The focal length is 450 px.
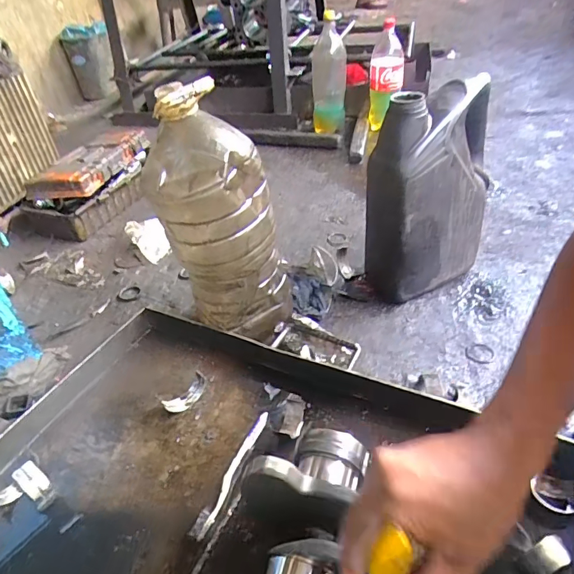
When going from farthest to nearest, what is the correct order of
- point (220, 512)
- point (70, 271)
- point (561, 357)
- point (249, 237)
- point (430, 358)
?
1. point (70, 271)
2. point (430, 358)
3. point (249, 237)
4. point (220, 512)
5. point (561, 357)

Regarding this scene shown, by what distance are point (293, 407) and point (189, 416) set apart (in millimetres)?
152

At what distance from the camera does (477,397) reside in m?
0.636

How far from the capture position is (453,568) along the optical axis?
257 millimetres

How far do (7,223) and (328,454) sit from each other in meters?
1.131

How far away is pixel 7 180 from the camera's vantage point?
3.825ft

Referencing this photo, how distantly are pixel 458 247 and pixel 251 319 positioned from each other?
39.5cm

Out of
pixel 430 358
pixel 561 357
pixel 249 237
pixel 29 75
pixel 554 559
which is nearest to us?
pixel 561 357

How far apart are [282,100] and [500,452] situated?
2.075 m

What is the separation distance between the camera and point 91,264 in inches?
40.54

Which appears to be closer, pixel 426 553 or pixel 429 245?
pixel 426 553

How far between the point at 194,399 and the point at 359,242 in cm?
52.1

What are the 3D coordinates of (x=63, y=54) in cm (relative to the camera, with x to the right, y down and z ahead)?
(-102.4, -106.7, 205.1)

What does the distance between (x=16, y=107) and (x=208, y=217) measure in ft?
3.033

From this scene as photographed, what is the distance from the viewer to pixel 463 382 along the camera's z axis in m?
0.664

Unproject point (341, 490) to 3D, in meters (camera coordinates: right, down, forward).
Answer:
(0.052, 0.196, 0.432)

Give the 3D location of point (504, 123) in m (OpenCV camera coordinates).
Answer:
(0.658, -0.495, 1.356)

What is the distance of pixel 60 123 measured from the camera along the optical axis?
1.880 metres

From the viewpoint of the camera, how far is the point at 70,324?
2.833 feet

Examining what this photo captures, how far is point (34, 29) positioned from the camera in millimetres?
1914

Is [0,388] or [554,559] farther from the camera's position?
[0,388]

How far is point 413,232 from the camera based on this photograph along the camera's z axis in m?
0.720

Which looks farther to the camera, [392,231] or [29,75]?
[29,75]
